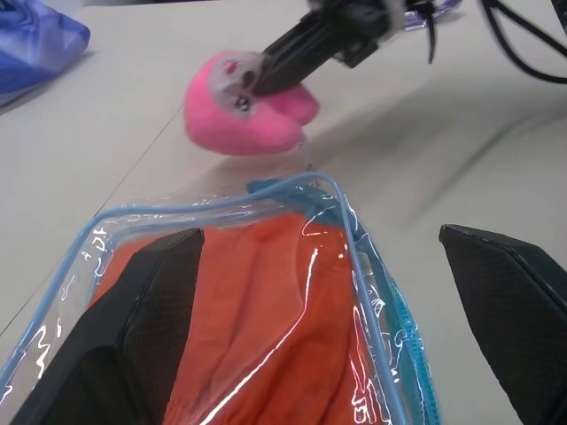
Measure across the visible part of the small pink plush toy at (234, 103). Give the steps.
True span ≈ 8.4 cm
Endpoints: (197, 75), (292, 148)
Span in the image = √((292 − 197)² + (148 − 75)²) = 120 px
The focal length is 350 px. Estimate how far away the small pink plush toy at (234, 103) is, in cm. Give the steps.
Depth = focal length × true span ÷ span in the image = 350 × 8.4 ÷ 120 = 24.5 cm
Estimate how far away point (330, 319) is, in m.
0.18
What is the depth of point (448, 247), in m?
0.10
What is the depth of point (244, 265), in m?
0.21
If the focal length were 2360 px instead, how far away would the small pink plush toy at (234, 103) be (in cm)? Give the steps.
Depth = focal length × true span ÷ span in the image = 2360 × 8.4 ÷ 120 = 165.2 cm
